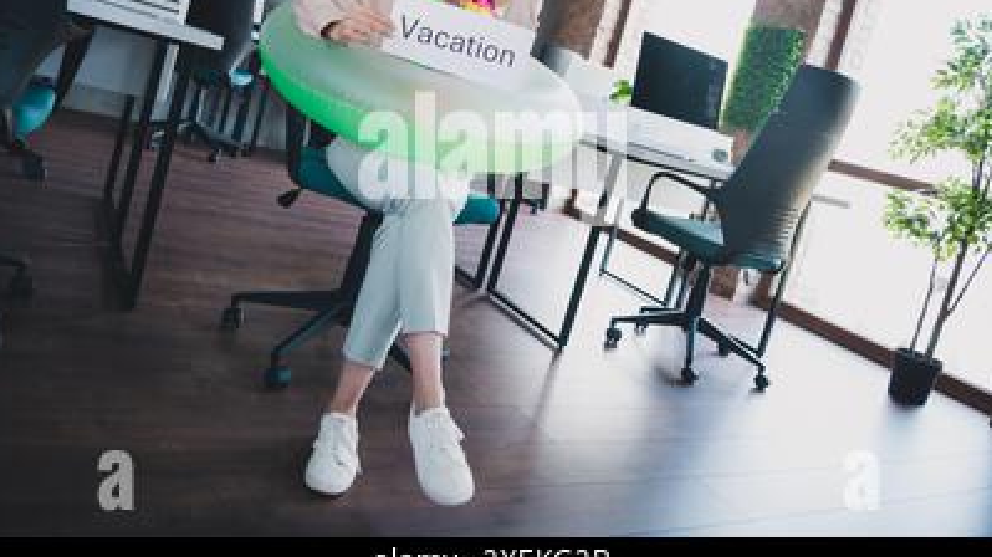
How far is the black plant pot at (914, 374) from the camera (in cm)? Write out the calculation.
Edges: (912, 349), (912, 407)
Real span ≈ 26.6 cm
Apparent span = 407 − 349 = 58 px
Focal length ≈ 770 px
Distance from the camera = focal length × real span ÷ apparent span = 770 × 26.6 ÷ 58 = 353.1 cm
